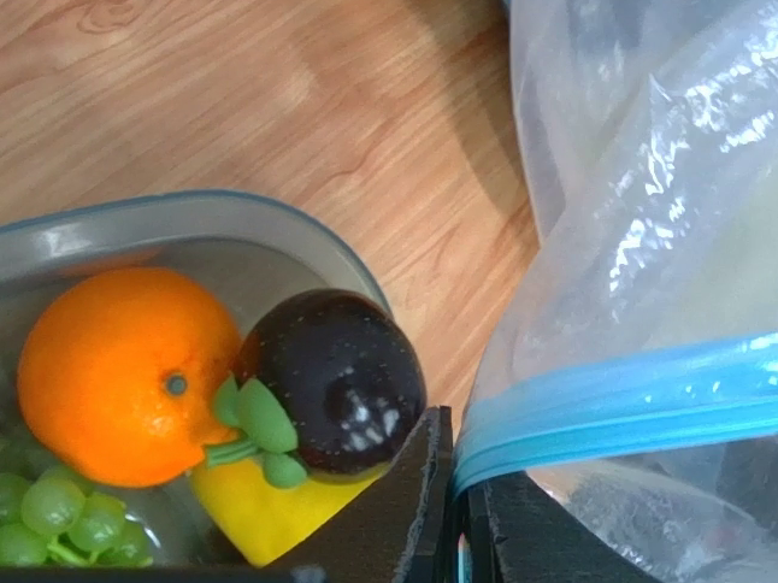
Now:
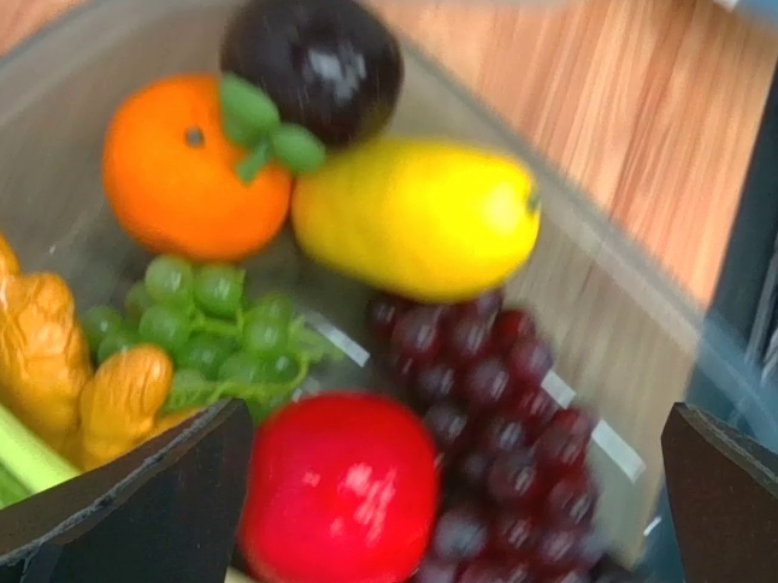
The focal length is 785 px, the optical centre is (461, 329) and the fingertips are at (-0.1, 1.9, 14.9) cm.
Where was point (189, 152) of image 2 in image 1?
[161, 398]
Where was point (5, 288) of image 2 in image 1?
out of view
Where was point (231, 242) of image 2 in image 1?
[138, 481]
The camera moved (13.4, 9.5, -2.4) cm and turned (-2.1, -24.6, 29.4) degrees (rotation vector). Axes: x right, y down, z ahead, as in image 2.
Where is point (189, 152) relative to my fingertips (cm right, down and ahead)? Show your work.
In image 1: (161, 398)
Lens distortion: small
With the camera's turn undone = (161, 398) rotated by (2.1, 24.6, -29.4) degrees = (558, 415)
Parallax in x = 558 - 189 = 369 px
Pixels from centre = 558 - 461 = 97 px
Depth = (focal length * move right - pixels from centre * move ahead) / parallax = (785 * 13.4 - 97 * (-2.4)) / 369 = (10519 - (-232.8)) / 369 = 10751.8 / 369 = 29.1 cm
Right of the camera = (x - centre x) * depth / focal length = (189 - 461) * 29.1 / 785 = -10.1 cm
Down from the camera = (y - centre y) * depth / focal length = (152 - 329) * 29.1 / 785 = -6.6 cm
From the fingertips = (right, down, depth) - fingertips = (-10.1, -6.6, 29.1) - (-0.1, 1.9, 14.9) = (-10.0, -8.5, 14.2) cm
Between the fingers? no
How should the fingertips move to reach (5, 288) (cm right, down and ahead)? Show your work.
In image 1: out of view, so can't triangulate
Depth by eye ~ 26.7 cm
Right of the camera ~ -15.7 cm
Down from the camera ~ -1.4 cm
From the fingertips = (right, down, depth) - fingertips = (-15.7, -1.4, 26.7) - (-0.1, 1.9, 14.9) = (-15.6, -3.3, 11.8) cm
Between the fingers? no
